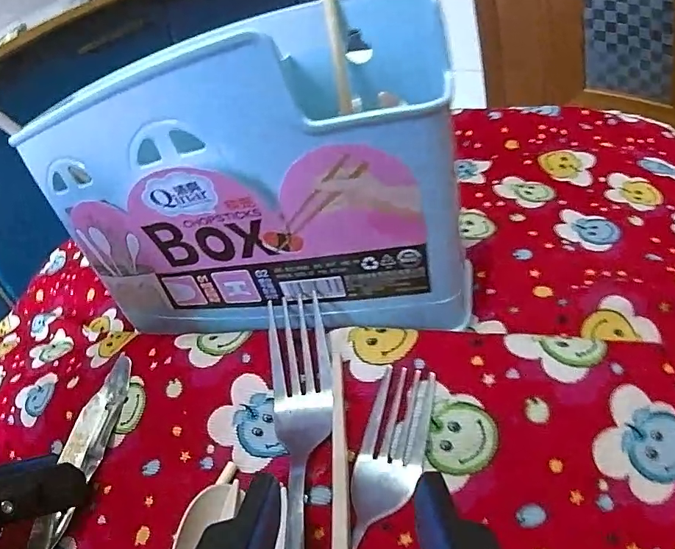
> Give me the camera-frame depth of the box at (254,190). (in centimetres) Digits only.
15.5
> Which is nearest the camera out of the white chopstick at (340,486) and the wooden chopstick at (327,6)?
white chopstick
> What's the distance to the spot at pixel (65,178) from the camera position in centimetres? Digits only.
17.2
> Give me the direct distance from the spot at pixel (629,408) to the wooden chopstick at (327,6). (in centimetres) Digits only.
18.8
